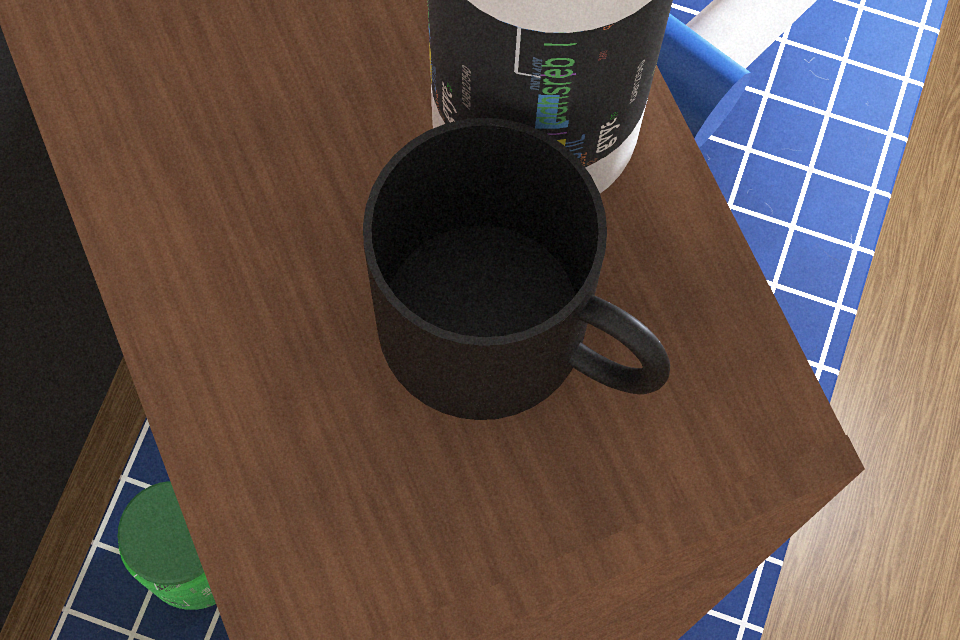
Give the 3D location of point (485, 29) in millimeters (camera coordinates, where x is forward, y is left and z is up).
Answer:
(523, -2, 96)

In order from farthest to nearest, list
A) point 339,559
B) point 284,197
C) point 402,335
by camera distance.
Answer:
point 284,197 → point 339,559 → point 402,335

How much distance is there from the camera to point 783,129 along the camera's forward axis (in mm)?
1412

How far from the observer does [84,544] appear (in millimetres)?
2188

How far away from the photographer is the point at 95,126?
2.191 feet

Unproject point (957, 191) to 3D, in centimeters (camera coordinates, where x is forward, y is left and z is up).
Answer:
(237.0, -71.6, 19.3)

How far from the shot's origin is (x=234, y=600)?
607 millimetres

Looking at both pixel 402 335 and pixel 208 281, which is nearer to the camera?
pixel 402 335

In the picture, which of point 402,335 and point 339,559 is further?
point 339,559

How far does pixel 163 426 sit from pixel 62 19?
0.19 m

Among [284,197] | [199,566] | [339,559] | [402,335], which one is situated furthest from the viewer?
[199,566]

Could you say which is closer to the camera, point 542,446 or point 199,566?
point 542,446

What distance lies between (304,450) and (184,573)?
1.866 ft

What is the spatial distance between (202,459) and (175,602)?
64.3cm

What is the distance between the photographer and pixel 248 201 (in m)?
0.66

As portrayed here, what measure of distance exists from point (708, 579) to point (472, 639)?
22.2 cm

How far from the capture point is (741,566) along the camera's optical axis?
805 mm

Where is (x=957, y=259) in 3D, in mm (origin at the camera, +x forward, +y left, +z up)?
(2336, -705, 89)

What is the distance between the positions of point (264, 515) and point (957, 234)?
1.92 meters

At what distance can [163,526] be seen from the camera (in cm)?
116.9

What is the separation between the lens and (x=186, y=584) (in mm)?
1173

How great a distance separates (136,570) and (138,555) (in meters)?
0.01

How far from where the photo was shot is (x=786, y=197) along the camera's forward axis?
1392mm
